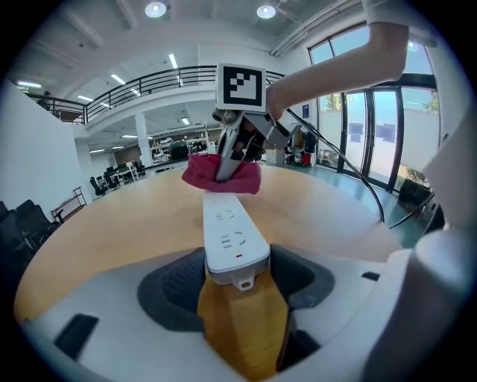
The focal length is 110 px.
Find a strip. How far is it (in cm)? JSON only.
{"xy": [231, 237], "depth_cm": 9.9}
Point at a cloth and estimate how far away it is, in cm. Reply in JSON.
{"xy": [247, 180], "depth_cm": 21.2}
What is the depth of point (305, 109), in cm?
305.0
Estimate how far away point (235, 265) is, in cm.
7.5
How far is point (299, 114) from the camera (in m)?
3.299
